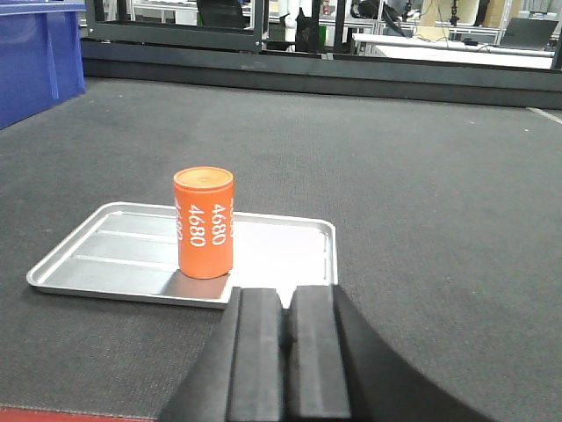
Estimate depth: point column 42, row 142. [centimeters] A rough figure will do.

61cm

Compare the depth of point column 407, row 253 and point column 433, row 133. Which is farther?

point column 433, row 133

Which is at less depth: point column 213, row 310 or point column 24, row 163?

point column 213, row 310

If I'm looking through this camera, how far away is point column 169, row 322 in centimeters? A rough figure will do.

30cm

